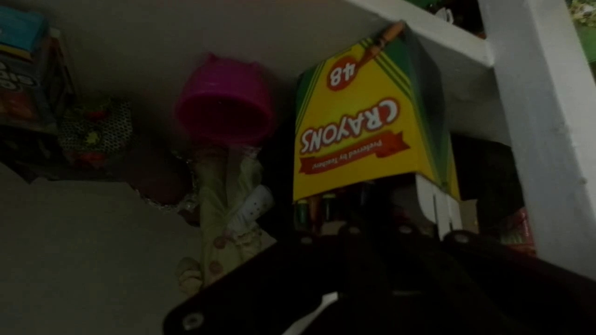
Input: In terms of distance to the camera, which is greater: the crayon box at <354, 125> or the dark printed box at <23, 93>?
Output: The dark printed box
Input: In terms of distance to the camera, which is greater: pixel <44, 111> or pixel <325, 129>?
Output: Pixel <44, 111>
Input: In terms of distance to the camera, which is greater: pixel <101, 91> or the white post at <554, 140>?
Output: Pixel <101, 91>
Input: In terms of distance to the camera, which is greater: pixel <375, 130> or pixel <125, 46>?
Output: Pixel <125, 46>
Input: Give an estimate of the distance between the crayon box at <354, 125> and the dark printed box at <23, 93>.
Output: Approx. 18.5 cm
